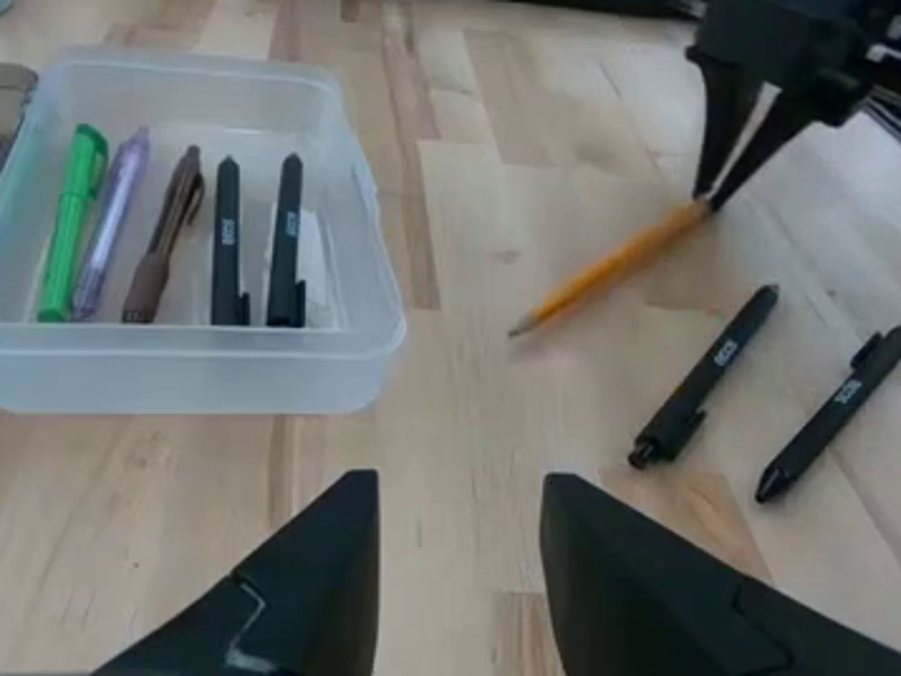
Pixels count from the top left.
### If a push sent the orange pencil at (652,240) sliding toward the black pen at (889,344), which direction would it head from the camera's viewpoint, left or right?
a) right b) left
a

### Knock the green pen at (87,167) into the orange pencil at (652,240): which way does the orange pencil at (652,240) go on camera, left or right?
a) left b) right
b

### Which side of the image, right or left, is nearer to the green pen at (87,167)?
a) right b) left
b

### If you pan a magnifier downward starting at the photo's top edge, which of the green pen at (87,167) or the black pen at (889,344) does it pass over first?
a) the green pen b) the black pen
a

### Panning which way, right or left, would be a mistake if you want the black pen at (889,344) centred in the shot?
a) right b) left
b

